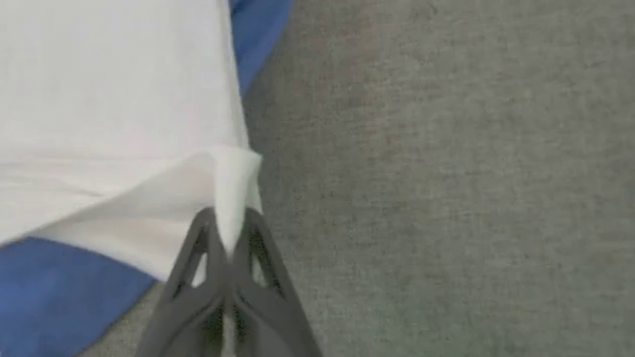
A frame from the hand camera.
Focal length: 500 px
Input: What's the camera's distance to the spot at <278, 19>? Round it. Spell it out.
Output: Fifteen centimetres
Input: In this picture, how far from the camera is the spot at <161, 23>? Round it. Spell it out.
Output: Thirteen centimetres
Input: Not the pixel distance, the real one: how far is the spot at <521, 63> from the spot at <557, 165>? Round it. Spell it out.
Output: Three centimetres
